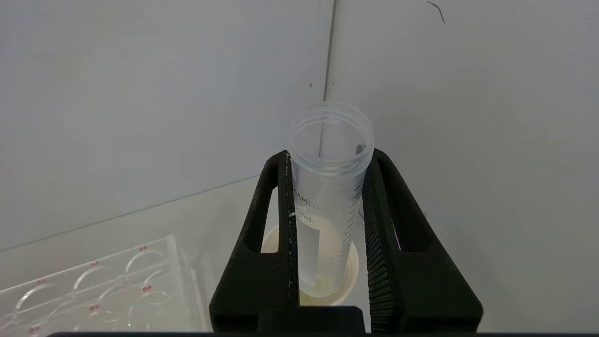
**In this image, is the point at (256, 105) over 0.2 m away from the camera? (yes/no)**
Yes.

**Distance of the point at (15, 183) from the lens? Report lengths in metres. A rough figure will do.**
The camera is 0.27 m from the point at (15, 183).

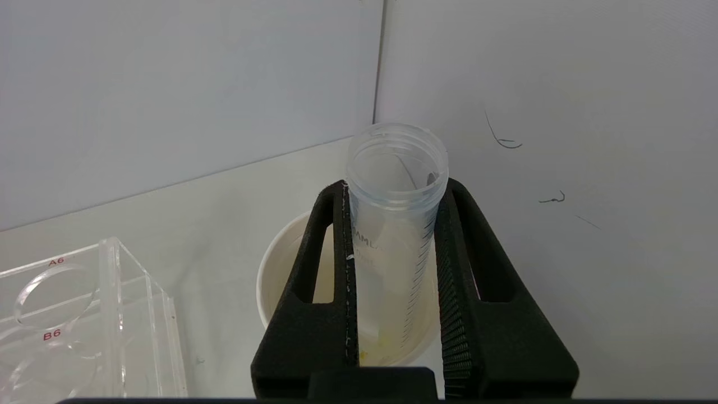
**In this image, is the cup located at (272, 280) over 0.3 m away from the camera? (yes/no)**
No.

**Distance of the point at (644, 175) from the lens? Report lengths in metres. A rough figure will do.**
The camera is 0.13 m from the point at (644, 175).

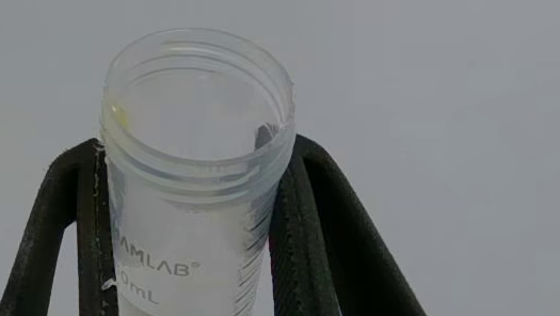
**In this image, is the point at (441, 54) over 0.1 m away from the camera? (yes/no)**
Yes.

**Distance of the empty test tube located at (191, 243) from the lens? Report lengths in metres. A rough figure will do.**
The camera is 0.15 m from the empty test tube located at (191, 243).

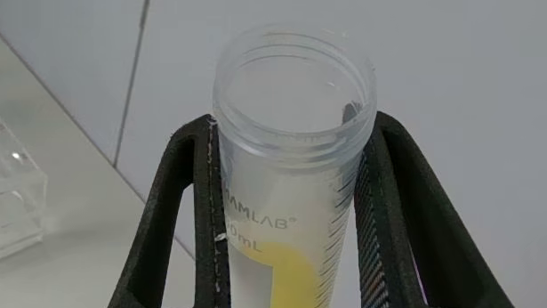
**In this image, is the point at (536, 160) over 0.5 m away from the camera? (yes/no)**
No.

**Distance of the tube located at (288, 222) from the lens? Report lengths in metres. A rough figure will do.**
The camera is 0.12 m from the tube located at (288, 222).

